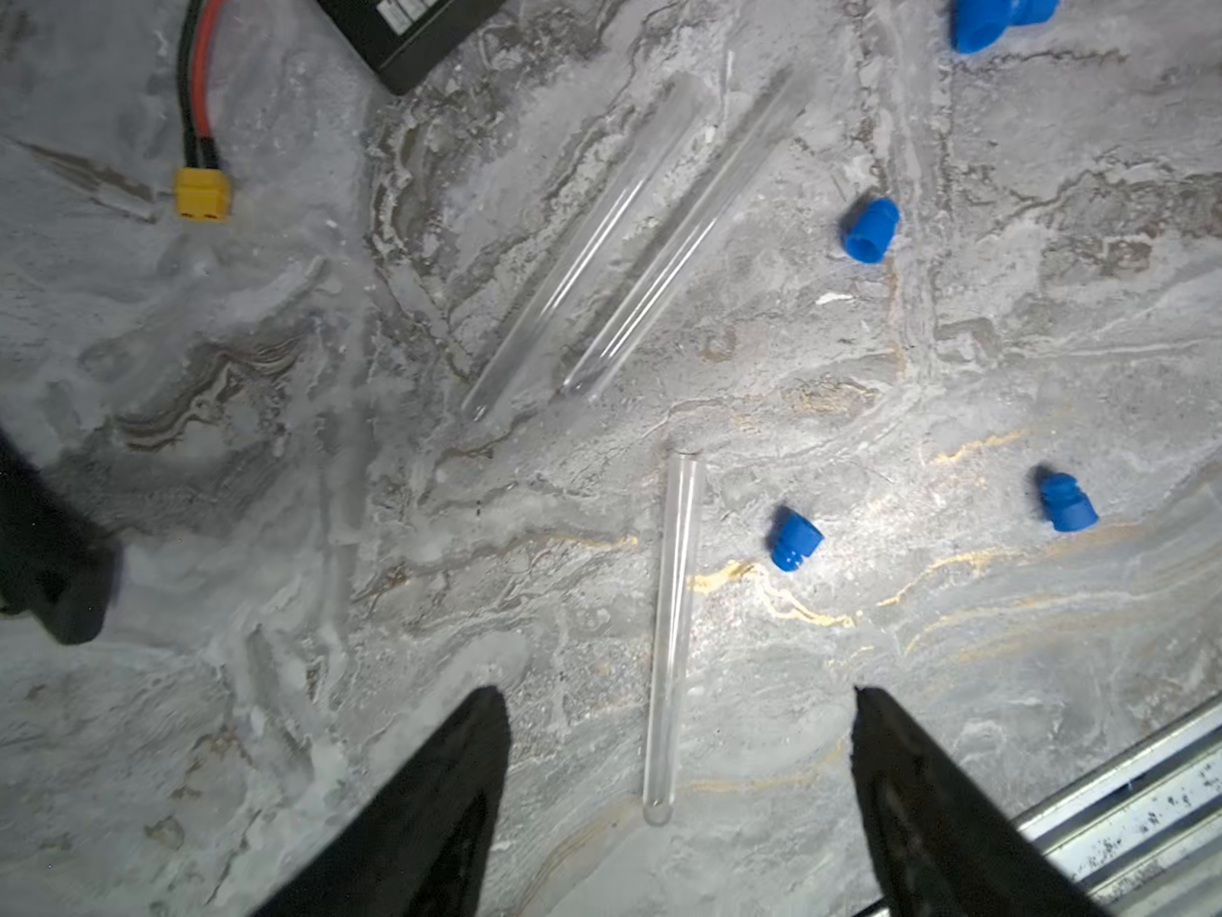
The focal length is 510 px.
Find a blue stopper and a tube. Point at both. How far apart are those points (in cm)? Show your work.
Blue stopper: at (868, 240), depth ≈ 20.4 cm
Tube: at (684, 475), depth ≈ 21.5 cm
Difference in the image plane ≈ 11.4 cm
Depth difference = 21.5 − 20.4 = 1.1 cm
Total distance = √(difference in the image plane² + depth difference²) = √(11.4² + 1.1²) = 11.5 cm
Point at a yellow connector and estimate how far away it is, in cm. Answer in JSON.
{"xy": [200, 186], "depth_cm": 18.5}
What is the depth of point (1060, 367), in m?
0.222
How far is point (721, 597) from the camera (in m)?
0.221
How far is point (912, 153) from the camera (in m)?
0.209
